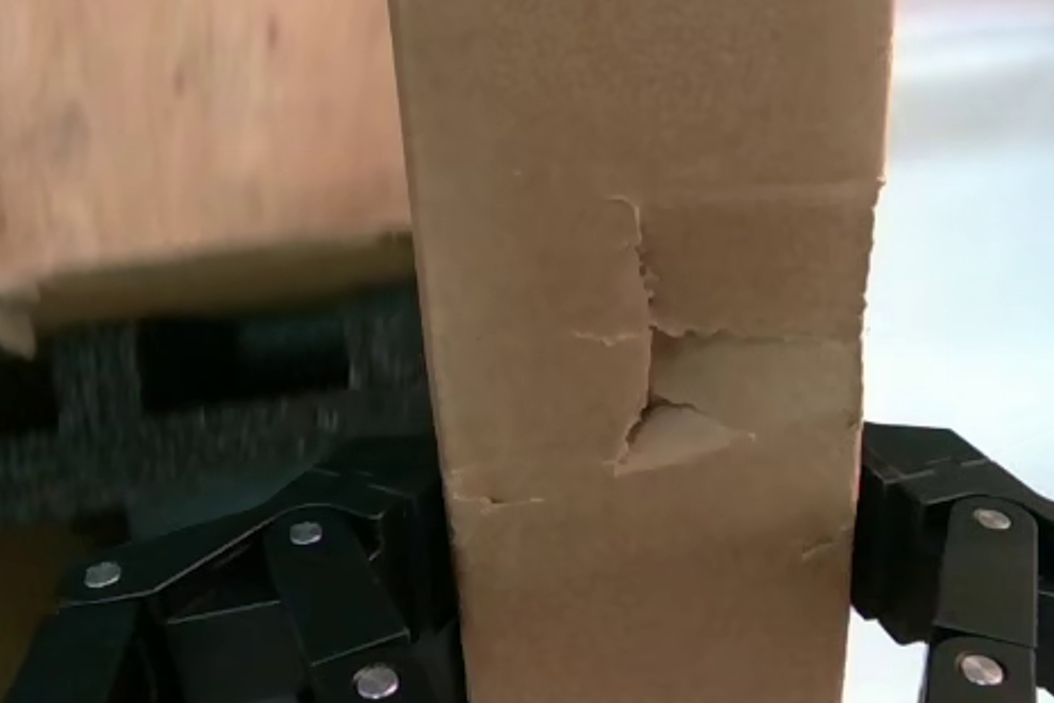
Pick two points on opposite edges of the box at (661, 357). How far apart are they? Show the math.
Physical size ≈ 5.4 cm
Opposite edges: (431, 382), (860, 337)
Apparent size = √((860 − 431)² + (382 − 337)²) = 431 px
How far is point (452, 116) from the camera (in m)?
0.112
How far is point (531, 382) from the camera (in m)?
0.124
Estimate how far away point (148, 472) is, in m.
0.457
